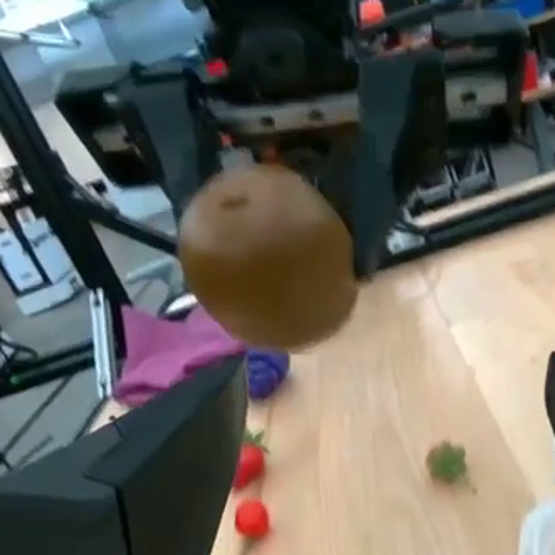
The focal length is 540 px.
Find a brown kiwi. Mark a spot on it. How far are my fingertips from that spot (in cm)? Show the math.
Where the fingertips would meet: pixel (395, 376), depth ~ 10.9 cm
Brown kiwi: pixel (265, 241), depth ~ 14.3 cm
Ahead = object depth - fingertip depth = 14.3 - 10.9 = 3.4 cm
Right of the fingertips ~ -3.1 cm
Down from the fingertips ~ -3.0 cm
Total distance = sqrt(ahead**2 + right**2 + down**2) = sqrt(3.4**2 + (-3.1)**2 + (-3.0)**2) = 5.5 cm
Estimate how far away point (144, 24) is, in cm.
471.1
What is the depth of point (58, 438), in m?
2.56
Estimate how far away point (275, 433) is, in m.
0.48
